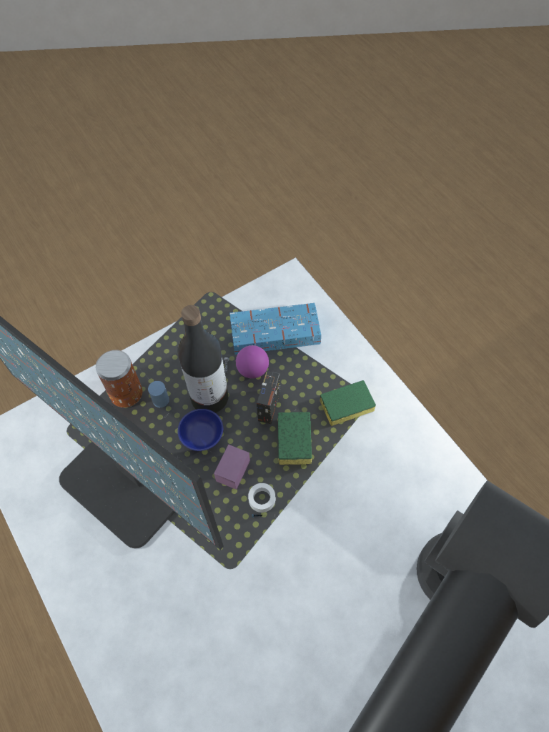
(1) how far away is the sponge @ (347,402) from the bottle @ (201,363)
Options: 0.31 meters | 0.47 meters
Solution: 0.31 meters
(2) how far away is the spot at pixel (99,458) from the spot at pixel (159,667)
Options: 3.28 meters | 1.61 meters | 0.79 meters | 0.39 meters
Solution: 0.39 meters
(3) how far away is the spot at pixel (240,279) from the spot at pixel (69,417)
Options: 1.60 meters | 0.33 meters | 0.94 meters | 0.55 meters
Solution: 1.60 meters
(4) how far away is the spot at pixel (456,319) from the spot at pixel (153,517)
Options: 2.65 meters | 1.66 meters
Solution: 1.66 meters
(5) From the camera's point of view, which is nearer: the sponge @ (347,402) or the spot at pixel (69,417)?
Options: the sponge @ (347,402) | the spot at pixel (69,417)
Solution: the spot at pixel (69,417)
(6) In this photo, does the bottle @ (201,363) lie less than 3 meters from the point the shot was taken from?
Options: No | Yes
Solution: Yes
